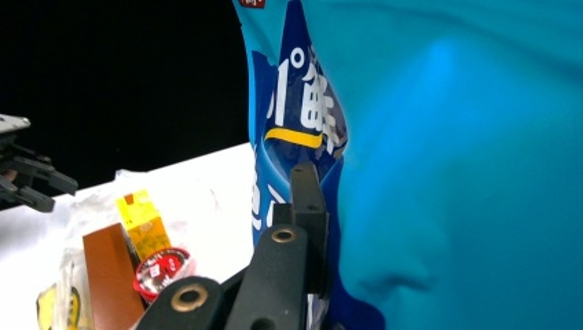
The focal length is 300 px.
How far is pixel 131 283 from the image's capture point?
0.354 meters

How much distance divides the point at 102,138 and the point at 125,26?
0.470 m

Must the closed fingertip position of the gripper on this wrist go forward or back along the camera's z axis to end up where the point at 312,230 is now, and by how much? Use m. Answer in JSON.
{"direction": "back", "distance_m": 0.038}

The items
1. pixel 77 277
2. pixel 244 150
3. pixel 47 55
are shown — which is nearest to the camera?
pixel 77 277

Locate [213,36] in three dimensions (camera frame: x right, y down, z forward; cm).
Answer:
(-31.6, -52.6, 121.8)

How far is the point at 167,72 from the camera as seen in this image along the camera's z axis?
1.206 metres

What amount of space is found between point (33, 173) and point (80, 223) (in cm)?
9.7

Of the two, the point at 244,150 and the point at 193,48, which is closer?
the point at 244,150

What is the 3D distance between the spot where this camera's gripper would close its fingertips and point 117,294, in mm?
342

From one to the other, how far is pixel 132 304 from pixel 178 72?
1.084m

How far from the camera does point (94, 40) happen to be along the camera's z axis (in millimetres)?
1027

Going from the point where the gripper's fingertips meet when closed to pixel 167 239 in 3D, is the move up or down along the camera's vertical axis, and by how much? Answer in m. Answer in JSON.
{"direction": "down", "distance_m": 0.095}

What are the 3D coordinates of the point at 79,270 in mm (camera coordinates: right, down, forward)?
(-286, 142, 400)

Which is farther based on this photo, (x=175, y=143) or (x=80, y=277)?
(x=175, y=143)

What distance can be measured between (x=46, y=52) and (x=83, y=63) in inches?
4.01

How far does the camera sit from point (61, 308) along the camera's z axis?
1.147ft

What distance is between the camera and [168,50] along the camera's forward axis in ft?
3.813

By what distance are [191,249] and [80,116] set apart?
1.001 metres

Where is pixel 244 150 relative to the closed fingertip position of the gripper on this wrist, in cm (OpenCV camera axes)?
(-11.6, -3.9, 56.8)

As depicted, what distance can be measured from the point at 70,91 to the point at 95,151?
281 millimetres

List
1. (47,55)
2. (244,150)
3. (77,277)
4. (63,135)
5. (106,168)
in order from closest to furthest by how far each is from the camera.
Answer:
(77,277), (244,150), (47,55), (63,135), (106,168)

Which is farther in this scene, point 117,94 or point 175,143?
point 175,143

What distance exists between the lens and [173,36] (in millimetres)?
1144

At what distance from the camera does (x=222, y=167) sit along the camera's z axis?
63.2 cm

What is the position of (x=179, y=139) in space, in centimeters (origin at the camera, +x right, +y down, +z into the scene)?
(-53.7, -12.3, 143.5)

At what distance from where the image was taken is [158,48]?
1142mm

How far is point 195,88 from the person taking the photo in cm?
130.9
